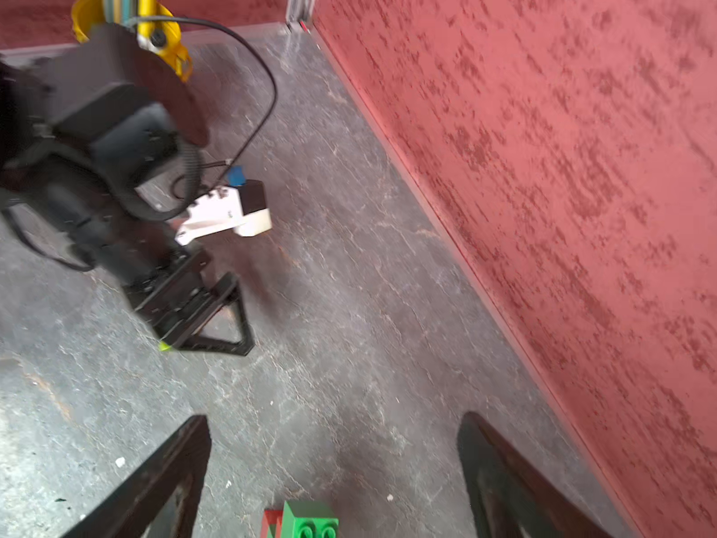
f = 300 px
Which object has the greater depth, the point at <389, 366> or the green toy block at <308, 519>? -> The point at <389, 366>
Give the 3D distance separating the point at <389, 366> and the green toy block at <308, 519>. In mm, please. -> 221 mm
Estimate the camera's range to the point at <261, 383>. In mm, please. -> 340 mm
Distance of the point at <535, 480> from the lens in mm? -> 75 mm
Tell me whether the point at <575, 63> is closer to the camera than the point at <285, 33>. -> Yes
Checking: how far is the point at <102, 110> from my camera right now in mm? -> 145 mm
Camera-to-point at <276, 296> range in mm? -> 378 mm
